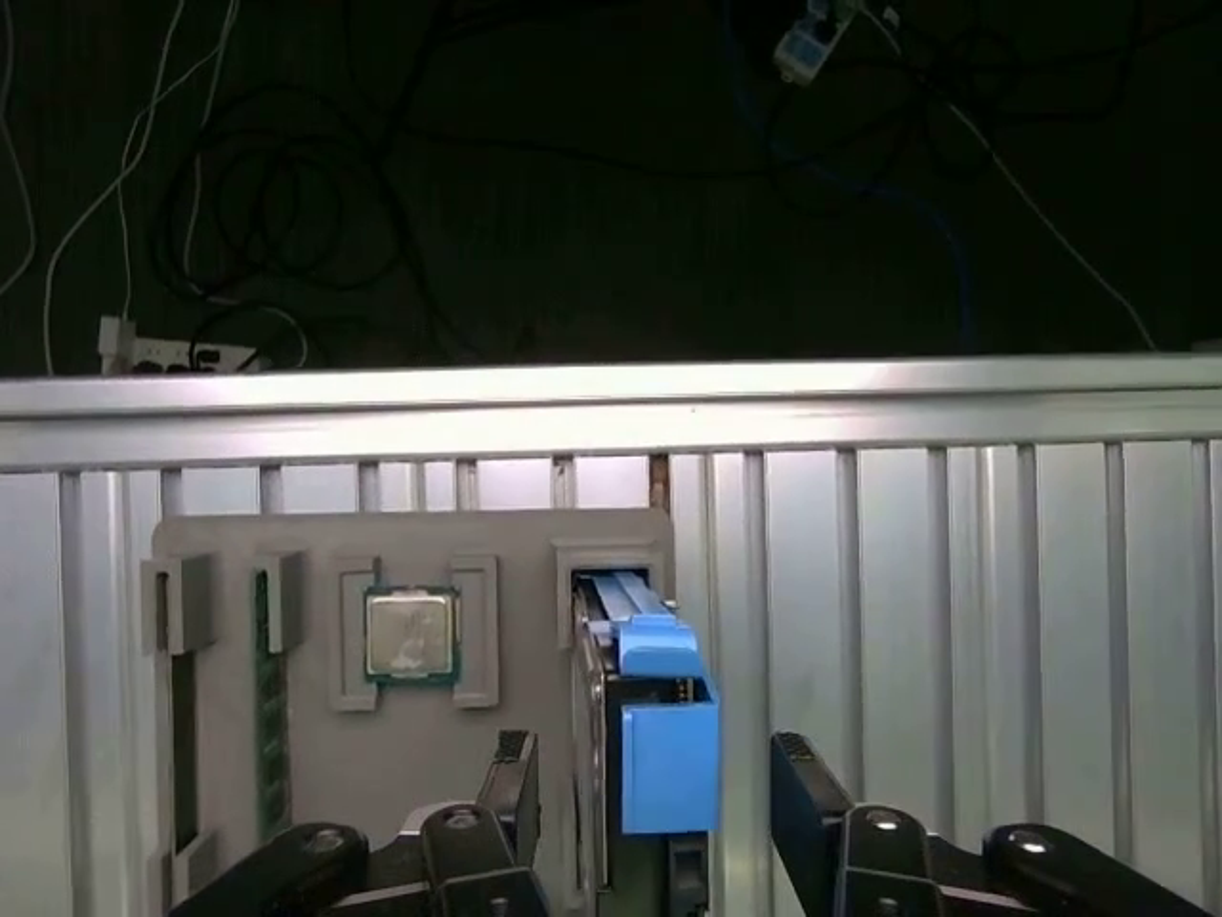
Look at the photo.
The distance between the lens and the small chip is 0.29 m.
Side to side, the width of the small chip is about 0.03 m.
